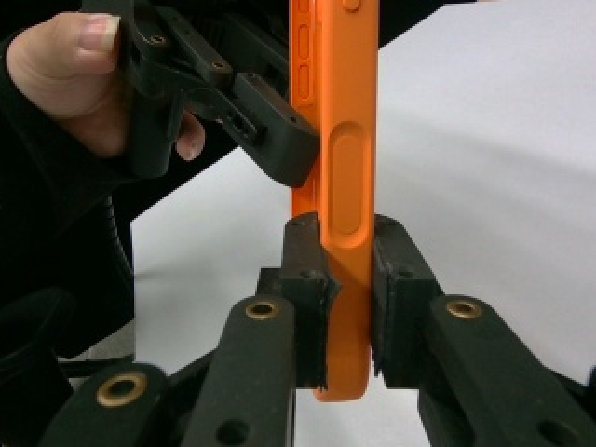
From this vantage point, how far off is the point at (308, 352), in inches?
3.0 in
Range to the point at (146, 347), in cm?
29.5 cm
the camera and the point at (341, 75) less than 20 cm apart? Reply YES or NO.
YES
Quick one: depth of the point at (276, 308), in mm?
70 mm
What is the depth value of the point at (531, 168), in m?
0.235 m
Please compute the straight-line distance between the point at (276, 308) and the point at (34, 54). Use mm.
192 mm
